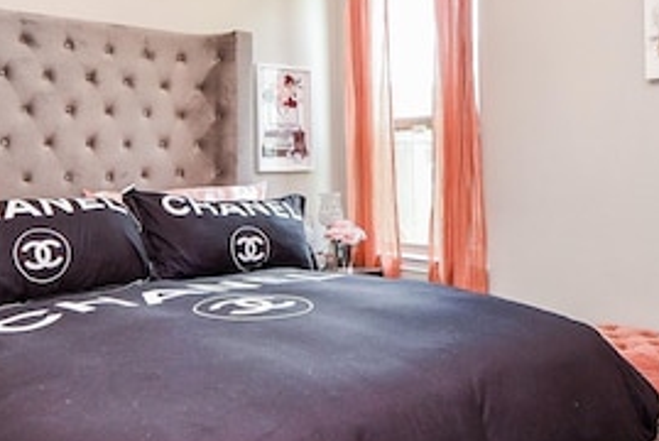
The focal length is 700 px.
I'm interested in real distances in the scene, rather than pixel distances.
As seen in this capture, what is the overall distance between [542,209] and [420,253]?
0.84 metres

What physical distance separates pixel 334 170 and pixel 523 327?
248 centimetres

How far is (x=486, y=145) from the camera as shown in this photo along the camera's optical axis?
11.4 feet

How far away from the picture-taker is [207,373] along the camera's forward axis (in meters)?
1.45

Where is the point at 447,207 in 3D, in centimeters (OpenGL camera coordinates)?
(59, 8, -359)

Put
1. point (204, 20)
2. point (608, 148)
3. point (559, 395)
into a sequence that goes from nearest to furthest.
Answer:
point (559, 395)
point (608, 148)
point (204, 20)

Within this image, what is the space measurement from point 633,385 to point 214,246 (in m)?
1.48

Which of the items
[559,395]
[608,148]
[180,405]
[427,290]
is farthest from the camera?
[608,148]

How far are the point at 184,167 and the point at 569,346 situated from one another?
7.23 ft

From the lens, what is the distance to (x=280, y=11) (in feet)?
13.0

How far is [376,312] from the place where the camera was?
1975mm

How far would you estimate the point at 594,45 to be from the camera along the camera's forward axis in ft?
9.98

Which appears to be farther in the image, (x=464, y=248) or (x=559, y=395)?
(x=464, y=248)

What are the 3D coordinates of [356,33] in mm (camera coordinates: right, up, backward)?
(152, 1090, -3968)

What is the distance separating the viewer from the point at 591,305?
10.4ft

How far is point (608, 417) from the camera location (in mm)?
1819

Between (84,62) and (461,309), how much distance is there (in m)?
2.07

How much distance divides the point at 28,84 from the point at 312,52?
5.69 feet

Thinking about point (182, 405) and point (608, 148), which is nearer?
point (182, 405)

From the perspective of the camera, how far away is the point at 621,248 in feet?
9.98

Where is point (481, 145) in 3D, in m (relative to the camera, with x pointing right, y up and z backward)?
(0.74, 0.38, -3.47)

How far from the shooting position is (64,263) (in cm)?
232

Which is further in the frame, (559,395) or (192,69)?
(192,69)
